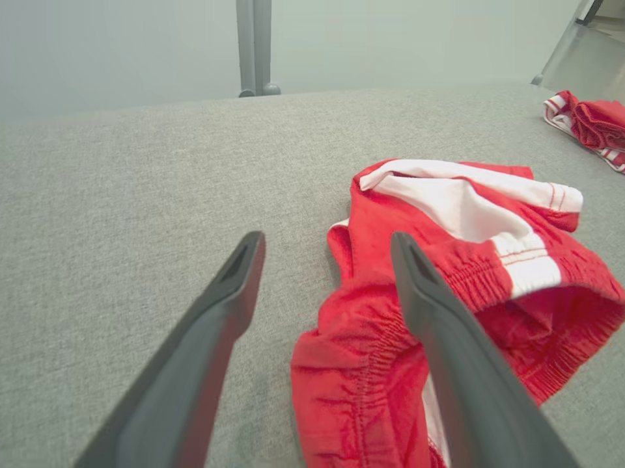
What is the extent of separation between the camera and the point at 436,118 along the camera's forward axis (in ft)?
1.270

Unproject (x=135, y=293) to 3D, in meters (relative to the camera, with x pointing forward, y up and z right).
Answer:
(0.192, -0.036, -0.106)

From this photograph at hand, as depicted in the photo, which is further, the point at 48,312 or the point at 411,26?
the point at 411,26

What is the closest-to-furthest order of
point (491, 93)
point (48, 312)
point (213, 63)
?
point (48, 312)
point (491, 93)
point (213, 63)

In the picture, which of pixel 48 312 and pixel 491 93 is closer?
pixel 48 312

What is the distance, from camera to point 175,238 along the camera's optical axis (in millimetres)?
221

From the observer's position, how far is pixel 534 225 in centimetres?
15.3

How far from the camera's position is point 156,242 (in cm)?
21.7

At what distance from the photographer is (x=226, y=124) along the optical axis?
33.0cm

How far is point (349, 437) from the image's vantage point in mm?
135

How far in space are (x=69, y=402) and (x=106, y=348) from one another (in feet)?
0.091

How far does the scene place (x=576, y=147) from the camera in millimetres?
384

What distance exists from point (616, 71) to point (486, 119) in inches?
118.76

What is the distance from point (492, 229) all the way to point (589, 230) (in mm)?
201

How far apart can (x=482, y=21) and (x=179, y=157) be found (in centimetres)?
90.5

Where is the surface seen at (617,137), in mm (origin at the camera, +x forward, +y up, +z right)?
(358, 117, 369)

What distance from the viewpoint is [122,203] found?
238 millimetres

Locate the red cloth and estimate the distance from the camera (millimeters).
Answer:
[559,305], 167 millimeters
